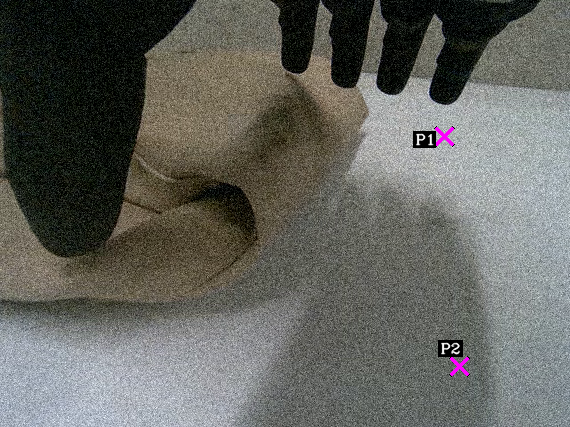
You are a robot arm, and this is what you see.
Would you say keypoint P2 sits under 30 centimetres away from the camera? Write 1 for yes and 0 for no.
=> 1
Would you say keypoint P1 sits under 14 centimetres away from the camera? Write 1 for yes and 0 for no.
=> 0
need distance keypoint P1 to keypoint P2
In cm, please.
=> 24.4 centimetres
